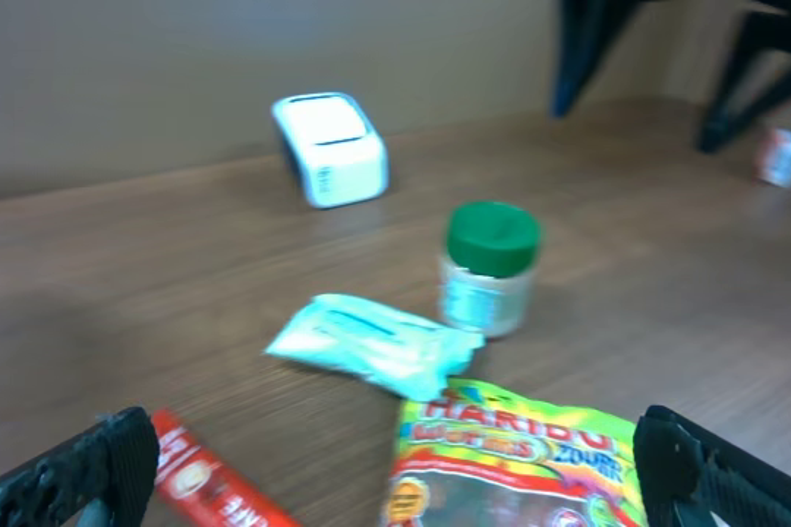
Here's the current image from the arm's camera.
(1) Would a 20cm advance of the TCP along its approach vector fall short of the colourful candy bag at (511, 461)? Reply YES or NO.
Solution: NO.
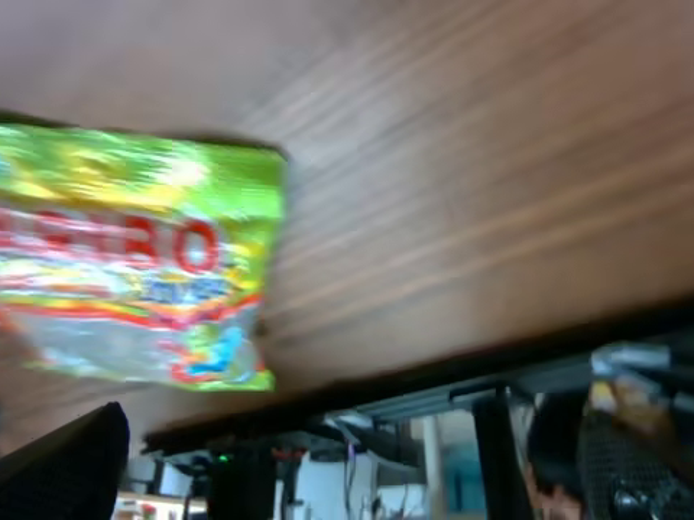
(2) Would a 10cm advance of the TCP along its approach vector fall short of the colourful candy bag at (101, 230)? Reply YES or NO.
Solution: NO.
